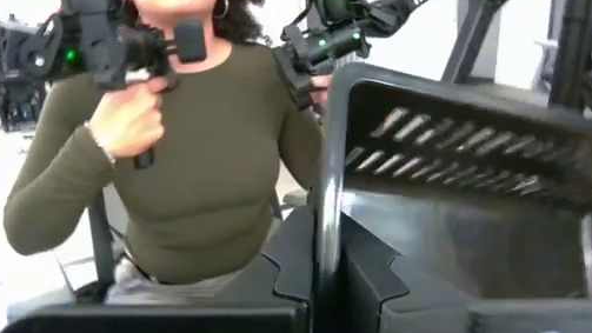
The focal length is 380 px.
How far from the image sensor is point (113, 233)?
2.406 ft

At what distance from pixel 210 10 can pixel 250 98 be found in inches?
5.70

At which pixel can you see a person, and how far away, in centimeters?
[190, 128], 60.0 centimeters

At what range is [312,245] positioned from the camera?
0.082 metres

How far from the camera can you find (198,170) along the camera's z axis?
0.618 metres

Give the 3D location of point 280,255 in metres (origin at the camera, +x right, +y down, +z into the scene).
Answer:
(-0.003, 0.017, 0.076)

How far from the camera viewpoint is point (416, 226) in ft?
0.623

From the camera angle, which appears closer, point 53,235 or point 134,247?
point 53,235

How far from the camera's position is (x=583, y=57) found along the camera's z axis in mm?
516

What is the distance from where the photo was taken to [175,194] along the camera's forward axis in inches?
24.42

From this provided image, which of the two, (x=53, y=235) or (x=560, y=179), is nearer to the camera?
(x=560, y=179)

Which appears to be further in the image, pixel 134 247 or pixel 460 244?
pixel 134 247

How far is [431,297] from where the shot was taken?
2.42 inches

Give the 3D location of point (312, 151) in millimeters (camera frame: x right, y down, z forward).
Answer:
(29, -28, 693)

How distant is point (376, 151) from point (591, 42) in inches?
20.72

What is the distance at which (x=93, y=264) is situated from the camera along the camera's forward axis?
0.703 metres

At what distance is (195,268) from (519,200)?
606 millimetres

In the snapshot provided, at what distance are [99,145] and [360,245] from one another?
43.3 centimetres
